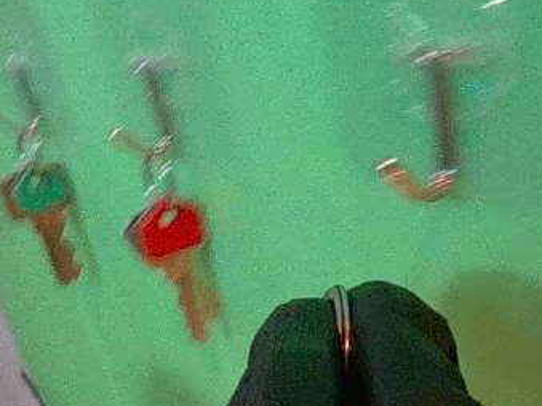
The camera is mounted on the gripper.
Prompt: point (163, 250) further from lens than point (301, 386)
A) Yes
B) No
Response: A) Yes

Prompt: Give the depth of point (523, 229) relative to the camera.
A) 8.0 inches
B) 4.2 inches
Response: B) 4.2 inches

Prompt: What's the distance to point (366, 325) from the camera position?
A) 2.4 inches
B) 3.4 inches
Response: B) 3.4 inches

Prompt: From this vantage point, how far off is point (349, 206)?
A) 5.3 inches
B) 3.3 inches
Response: A) 5.3 inches

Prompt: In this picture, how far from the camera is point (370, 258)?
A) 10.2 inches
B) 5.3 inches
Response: B) 5.3 inches

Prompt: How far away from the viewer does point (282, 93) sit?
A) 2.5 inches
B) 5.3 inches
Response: B) 5.3 inches

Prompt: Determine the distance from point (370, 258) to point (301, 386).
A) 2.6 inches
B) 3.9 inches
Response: A) 2.6 inches

